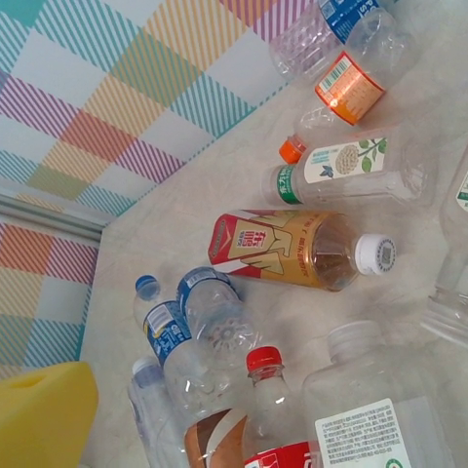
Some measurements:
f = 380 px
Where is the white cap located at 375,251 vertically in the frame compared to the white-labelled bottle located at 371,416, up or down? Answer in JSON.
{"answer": "up"}

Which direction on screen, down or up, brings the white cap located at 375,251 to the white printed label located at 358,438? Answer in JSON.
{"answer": "down"}

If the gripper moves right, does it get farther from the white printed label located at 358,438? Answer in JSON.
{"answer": false}

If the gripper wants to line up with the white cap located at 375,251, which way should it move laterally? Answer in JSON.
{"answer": "right"}

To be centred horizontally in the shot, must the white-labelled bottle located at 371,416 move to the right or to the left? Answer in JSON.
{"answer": "left"}

